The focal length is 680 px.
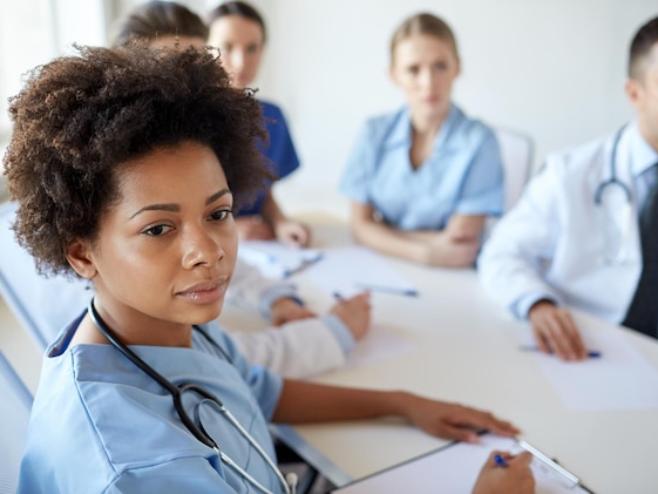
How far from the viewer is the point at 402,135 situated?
6.77 ft

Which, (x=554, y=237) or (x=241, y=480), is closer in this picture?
(x=241, y=480)

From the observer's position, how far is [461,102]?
298 centimetres

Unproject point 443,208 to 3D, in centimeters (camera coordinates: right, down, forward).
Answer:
(34, -11, 201)

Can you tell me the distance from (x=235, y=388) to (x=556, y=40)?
7.43 feet

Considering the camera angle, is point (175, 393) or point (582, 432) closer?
point (175, 393)

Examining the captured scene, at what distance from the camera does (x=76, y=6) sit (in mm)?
2456

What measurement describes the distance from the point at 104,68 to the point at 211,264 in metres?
0.25

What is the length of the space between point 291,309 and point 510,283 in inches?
19.0

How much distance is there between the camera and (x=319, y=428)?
3.54 ft

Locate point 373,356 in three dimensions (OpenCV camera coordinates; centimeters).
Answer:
(8, 21, 129)

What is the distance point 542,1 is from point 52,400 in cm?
250

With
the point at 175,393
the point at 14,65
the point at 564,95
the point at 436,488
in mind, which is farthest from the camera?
the point at 564,95

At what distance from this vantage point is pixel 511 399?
1.14m

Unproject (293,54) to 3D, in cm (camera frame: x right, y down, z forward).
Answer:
(-18, -99, 350)

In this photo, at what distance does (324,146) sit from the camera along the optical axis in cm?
362

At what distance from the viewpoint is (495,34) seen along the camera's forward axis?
281 cm

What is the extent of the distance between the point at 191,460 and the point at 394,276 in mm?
1032

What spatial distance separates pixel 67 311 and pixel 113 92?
60cm

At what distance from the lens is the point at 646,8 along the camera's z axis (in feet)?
7.98

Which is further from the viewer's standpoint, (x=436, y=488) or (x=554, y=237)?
(x=554, y=237)

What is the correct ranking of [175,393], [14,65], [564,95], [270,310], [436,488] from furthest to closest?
[564,95], [14,65], [270,310], [436,488], [175,393]

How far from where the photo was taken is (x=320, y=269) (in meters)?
1.69
